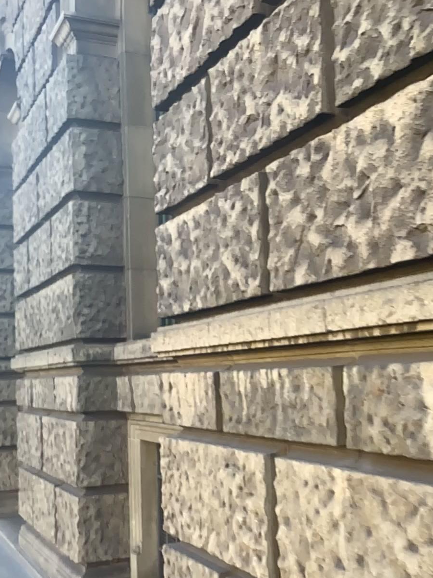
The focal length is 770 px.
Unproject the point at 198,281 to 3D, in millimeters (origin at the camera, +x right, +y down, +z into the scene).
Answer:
(-77, -33, 3303)

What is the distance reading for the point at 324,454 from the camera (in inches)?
94.1

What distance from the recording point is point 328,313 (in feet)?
7.65

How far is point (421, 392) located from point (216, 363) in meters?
1.30

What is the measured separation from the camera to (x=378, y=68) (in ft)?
7.07

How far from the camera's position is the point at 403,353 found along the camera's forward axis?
81.3 inches

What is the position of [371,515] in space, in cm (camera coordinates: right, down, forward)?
(43, 62, 209)

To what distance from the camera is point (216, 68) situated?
3.17 metres

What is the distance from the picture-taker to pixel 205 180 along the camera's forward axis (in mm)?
3282

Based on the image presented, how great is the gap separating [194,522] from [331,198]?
1.69m

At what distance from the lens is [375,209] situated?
2.15 m

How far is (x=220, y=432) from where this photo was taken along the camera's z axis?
3.11 metres

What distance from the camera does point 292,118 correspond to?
261 cm

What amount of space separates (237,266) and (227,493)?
895 millimetres

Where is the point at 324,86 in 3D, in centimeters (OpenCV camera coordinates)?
(33, -62, 242)
